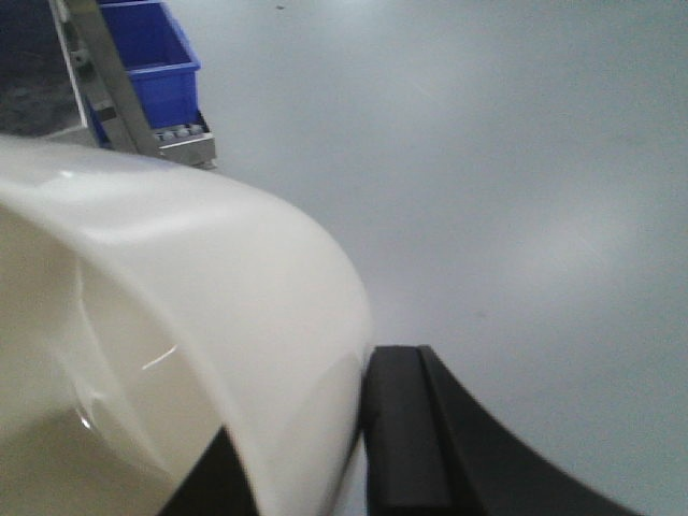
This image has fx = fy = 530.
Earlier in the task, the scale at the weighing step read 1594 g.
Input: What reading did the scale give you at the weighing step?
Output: 1594 g
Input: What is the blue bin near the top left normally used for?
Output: Storing or carrying items
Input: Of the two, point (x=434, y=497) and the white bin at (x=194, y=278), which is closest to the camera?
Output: Point (x=434, y=497) is nearer.
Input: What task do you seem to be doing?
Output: Handling a hollow white object
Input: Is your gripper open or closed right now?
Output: It is closed on the wall of a glossy white object.
